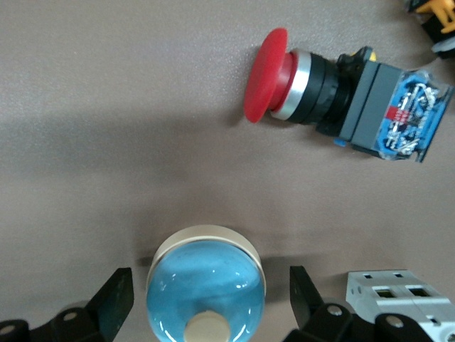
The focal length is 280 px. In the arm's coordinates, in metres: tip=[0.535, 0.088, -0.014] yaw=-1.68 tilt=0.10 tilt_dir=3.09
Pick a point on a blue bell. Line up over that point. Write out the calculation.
Blue bell: pixel (207, 289)
Spot straight below the gripper: (210, 272)
Offset right in the image ~ 0.001 m
Offset up in the image ~ 0.017 m (as if seen from straight overhead; perspective puts the point's pixel below the landing spot)
Image right, in the arm's axes = (cos(yaw), sin(yaw)) = (cos(-1.68), sin(-1.68)) = (-0.109, -0.994)
Image up, in the arm's axes = (-sin(yaw), cos(yaw)) = (0.994, -0.109)
Move = offset right * image right + offset up * image up = 0.001 * (-0.109, -0.994) + 0.017 * (0.994, -0.109) = (0.017, -0.003) m
Goal = tip + move = (0.535, 0.088) + (0.017, -0.003) = (0.552, 0.085) m
Distance to move = sqrt(0.017**2 + (-0.003)**2) = 0.017 m
Lined up already (within 0.02 m)? 0.017 < 0.02, so yes
